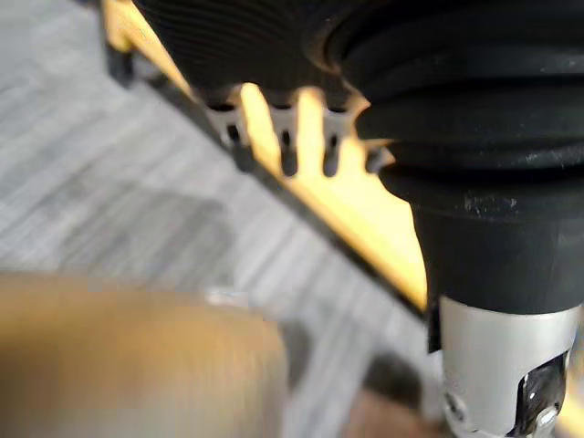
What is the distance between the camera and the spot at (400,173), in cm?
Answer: 7.5
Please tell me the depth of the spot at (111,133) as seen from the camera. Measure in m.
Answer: 0.509
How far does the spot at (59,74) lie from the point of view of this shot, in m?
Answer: 0.486
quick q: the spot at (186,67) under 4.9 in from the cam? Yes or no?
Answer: yes
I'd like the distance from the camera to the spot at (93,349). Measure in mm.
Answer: 93
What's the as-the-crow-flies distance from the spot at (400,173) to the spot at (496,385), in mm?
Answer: 71
